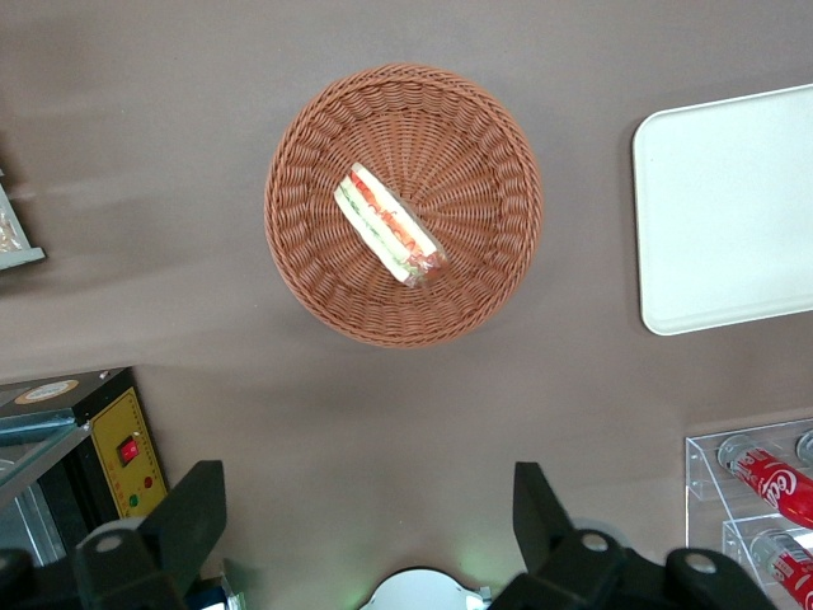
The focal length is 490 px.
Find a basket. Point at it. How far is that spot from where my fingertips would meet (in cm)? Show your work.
Where the fingertips would meet: at (373, 469), depth ≈ 16.3 cm
Basket: at (318, 273), depth ≈ 56.1 cm
Forward = object depth − fingertip depth = 56.1 − 16.3 = 39.8 cm
Right of the fingertips ≈ -9.2 cm
Down from the fingertips ≈ -9.5 cm
Total distance = √(forward² + right² + down²) = √(39.8² + (-9.2)² + (-9.5)²) = 41.9 cm
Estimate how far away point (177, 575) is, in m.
0.12
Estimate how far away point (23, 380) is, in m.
0.61
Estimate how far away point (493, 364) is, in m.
0.62
